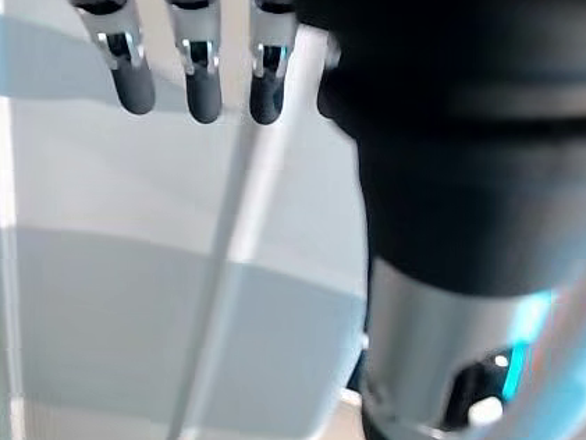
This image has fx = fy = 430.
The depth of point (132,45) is 14.7 centimeters.
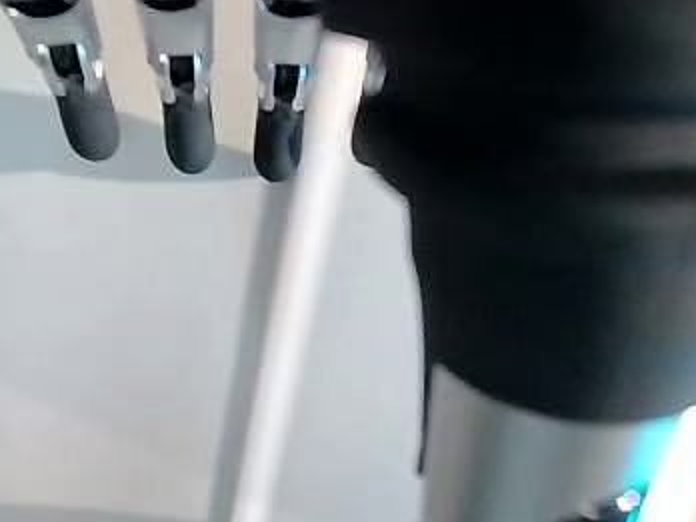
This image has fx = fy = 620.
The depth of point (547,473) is 6.2 centimeters.
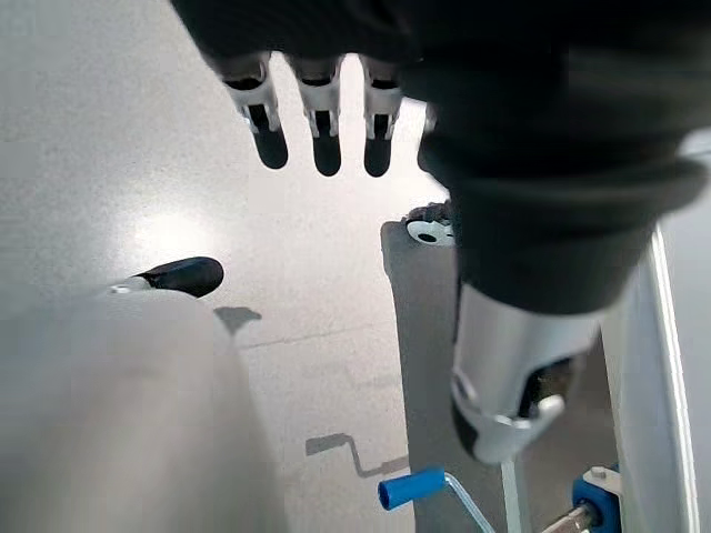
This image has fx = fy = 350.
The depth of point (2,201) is 51.4 centimeters.
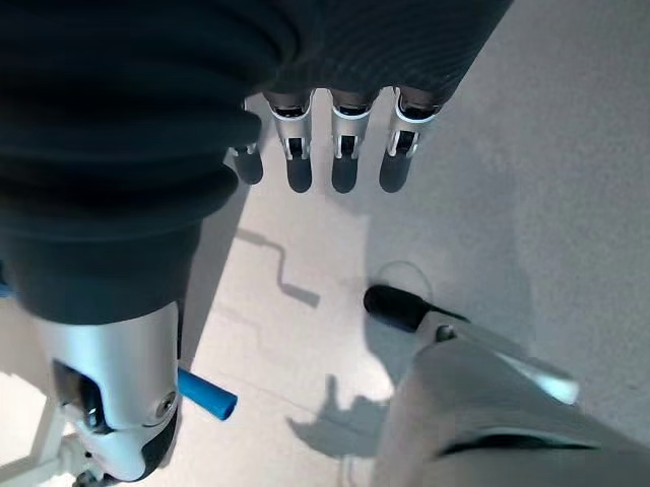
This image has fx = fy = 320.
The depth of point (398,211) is 60.7 centimeters.
